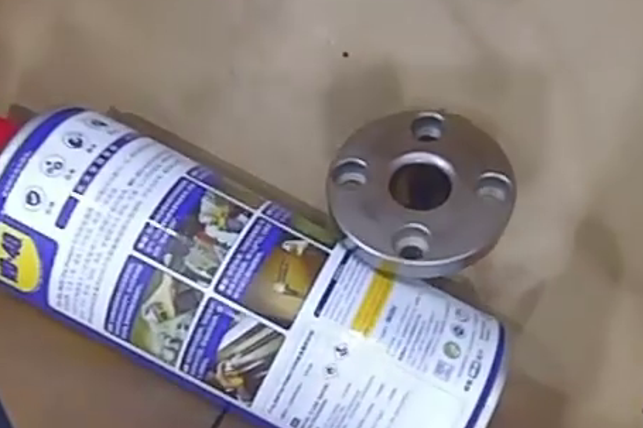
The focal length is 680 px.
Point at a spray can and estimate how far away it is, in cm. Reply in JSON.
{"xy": [216, 298], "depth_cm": 18.6}
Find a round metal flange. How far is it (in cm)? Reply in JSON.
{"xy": [423, 192], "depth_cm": 20.4}
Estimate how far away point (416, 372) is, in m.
0.187
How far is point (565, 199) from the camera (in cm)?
21.7
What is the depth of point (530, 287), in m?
0.231
